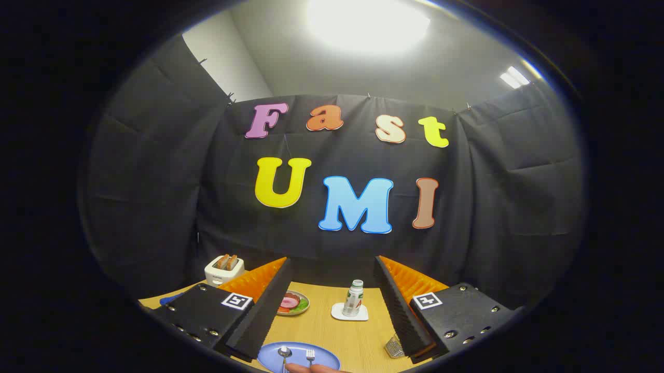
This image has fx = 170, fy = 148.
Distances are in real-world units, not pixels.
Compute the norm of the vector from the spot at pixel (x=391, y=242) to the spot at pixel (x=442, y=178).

37 cm

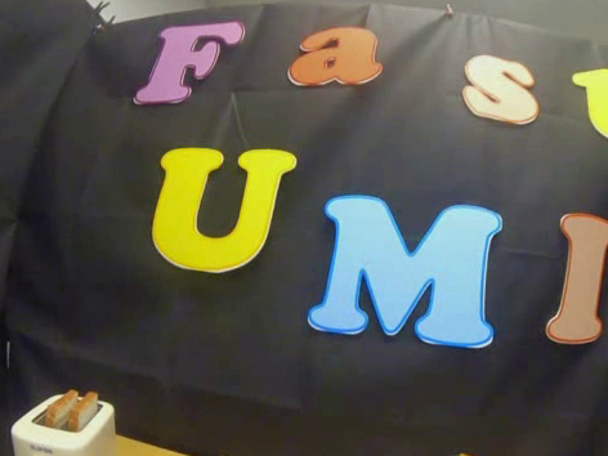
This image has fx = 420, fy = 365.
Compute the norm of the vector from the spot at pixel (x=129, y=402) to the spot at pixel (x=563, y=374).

74 cm

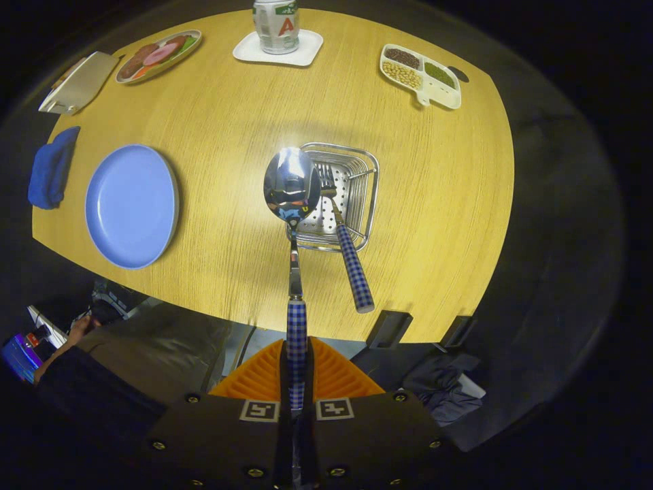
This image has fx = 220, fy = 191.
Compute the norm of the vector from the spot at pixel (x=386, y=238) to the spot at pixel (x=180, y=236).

29 cm

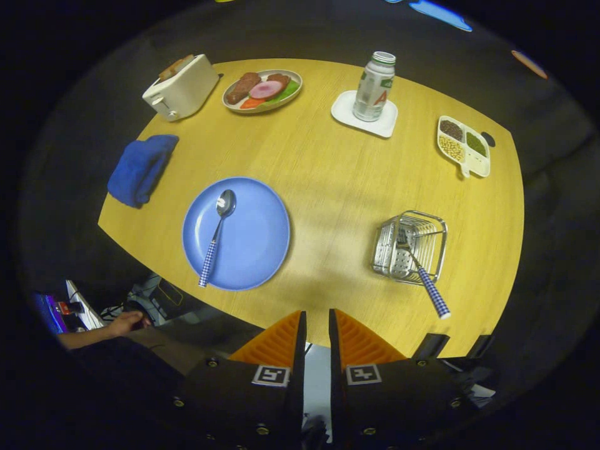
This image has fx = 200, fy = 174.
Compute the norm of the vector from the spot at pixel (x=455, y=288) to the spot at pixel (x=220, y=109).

71 cm

